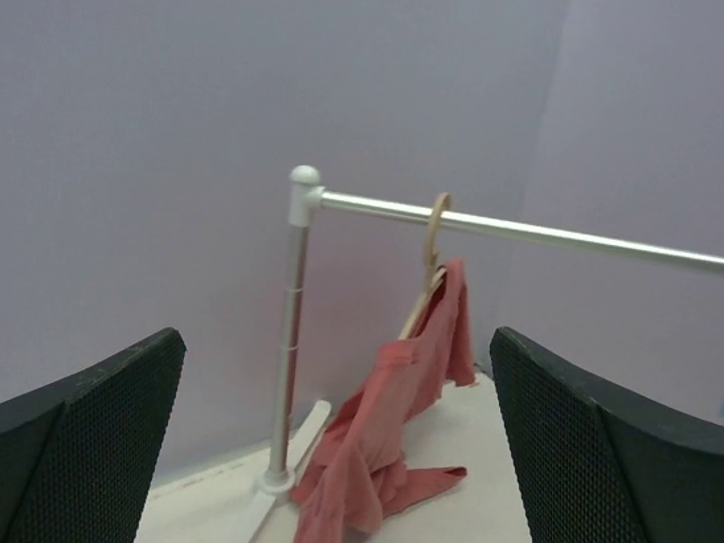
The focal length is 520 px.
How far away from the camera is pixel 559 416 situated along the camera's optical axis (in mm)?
103

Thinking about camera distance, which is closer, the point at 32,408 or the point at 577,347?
the point at 32,408

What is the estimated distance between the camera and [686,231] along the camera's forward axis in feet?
2.47

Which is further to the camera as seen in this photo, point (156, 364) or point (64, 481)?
point (156, 364)

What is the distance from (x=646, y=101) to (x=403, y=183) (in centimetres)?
38.6

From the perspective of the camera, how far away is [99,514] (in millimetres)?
98

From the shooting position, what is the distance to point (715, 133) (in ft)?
2.31

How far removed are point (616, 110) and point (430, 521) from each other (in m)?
0.69

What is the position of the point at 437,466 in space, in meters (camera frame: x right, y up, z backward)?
(0.121, -0.314, -0.823)

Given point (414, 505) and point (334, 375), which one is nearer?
point (414, 505)

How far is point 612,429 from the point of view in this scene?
84 millimetres

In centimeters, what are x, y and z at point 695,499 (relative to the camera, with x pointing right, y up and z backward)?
(4.3, -2.9, -6.5)

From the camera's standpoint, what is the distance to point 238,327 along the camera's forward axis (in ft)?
2.41

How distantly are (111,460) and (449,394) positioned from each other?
3.093 feet

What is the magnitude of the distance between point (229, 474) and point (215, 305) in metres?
0.27

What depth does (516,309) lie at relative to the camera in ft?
3.42

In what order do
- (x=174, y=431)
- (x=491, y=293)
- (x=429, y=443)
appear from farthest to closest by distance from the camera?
(x=491, y=293) → (x=429, y=443) → (x=174, y=431)

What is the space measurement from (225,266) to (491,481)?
1.727 feet

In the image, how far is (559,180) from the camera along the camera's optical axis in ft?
3.02

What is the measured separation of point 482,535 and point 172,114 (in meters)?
0.68

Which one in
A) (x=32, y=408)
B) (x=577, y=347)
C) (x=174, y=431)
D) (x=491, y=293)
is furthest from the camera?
(x=491, y=293)

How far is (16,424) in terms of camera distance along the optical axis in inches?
3.03

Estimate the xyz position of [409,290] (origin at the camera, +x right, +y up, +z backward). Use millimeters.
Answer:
(84, -34, -915)
